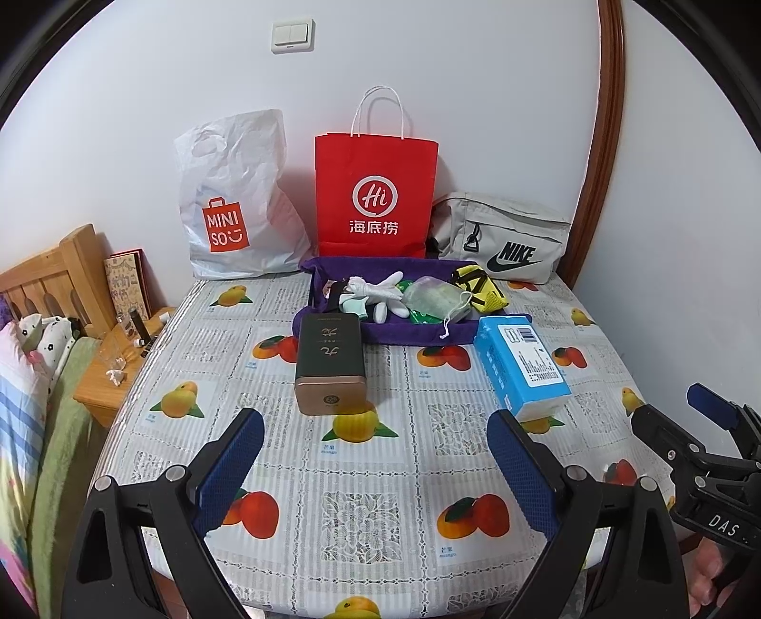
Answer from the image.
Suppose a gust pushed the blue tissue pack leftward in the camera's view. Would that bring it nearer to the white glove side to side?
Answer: yes
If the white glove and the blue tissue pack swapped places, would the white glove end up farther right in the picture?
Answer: yes
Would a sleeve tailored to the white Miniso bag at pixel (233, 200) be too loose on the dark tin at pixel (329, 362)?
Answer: yes
